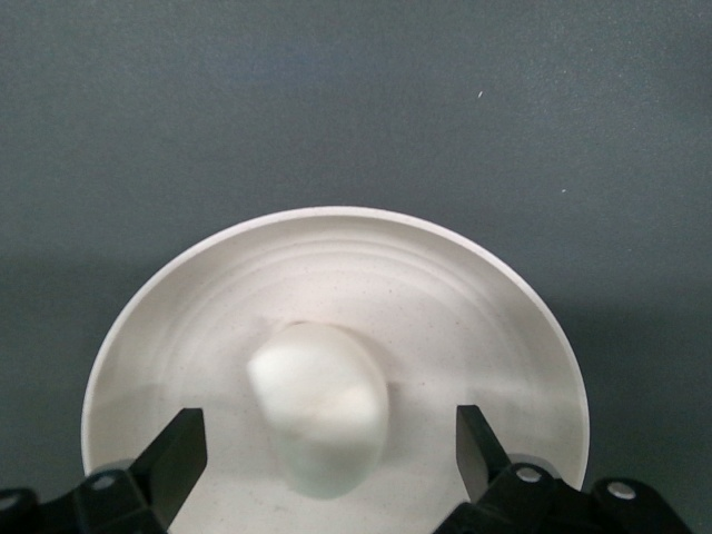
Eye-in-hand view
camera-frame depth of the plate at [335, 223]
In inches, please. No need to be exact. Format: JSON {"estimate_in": 6}
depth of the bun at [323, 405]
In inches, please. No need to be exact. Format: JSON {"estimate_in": 7}
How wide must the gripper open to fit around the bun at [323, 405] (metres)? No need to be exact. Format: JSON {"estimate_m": 0.05}
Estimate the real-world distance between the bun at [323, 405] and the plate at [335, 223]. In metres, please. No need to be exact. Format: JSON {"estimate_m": 0.08}
